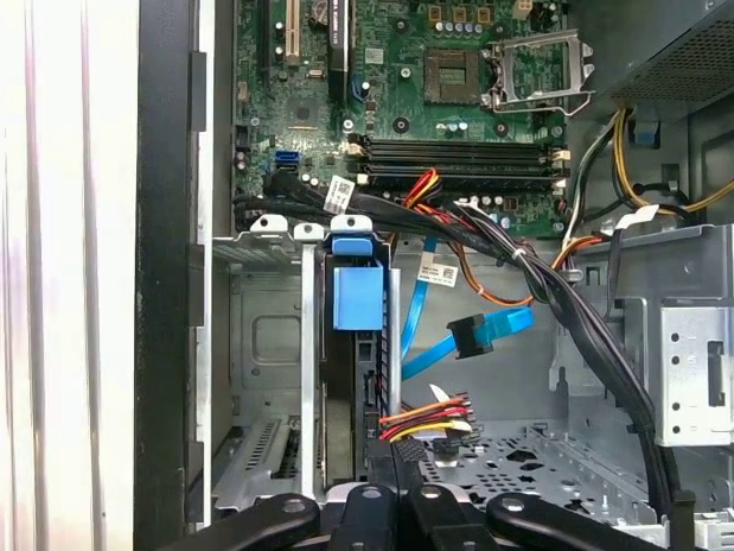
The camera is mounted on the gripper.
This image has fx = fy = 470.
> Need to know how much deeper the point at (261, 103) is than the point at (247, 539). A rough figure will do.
24cm
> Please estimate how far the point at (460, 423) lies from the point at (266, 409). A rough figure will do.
17cm
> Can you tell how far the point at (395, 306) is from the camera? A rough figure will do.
21cm
